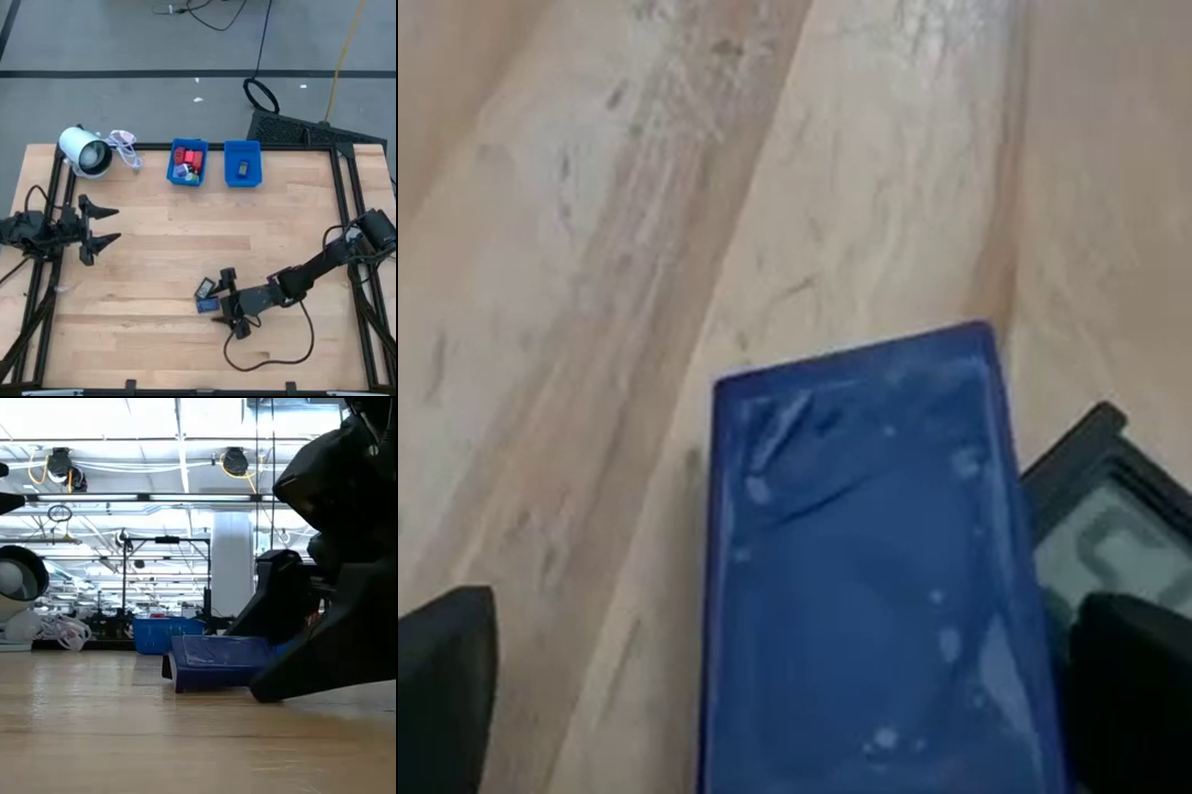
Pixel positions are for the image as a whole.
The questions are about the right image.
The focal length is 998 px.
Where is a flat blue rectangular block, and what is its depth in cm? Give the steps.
Pixel: (877, 621)
Edges: (704, 615), (1044, 613)
Span in the image = sqrt((1044 - 704)^2 + (615 - 613)^2) = 340 px
Physical span: about 3.3 cm
Distance = focal length * physical span / span in the image = 998 * 3.3 / 340 = 9.7 cm
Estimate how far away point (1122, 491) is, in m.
0.127
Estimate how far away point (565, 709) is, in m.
0.110
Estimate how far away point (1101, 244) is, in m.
0.175
